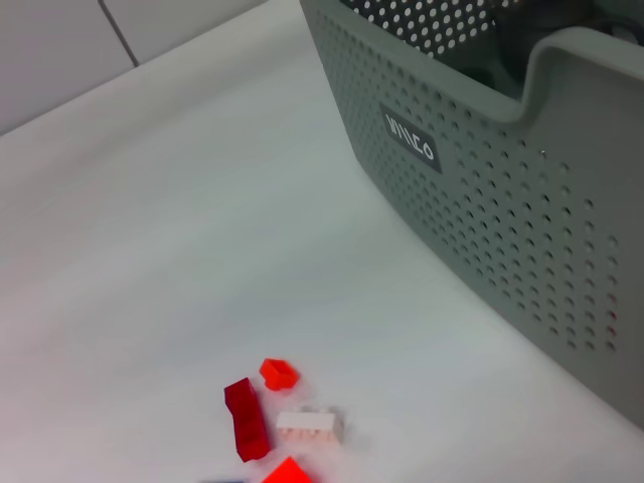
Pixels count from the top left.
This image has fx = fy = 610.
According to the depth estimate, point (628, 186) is 17.8 cm from the camera.
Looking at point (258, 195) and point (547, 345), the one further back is point (258, 195).
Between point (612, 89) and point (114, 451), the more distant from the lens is point (114, 451).
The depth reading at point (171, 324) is 41.1 cm.
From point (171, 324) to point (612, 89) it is 32.4 cm.
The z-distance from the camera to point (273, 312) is 38.9 cm.
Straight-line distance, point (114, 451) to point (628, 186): 30.4 cm.
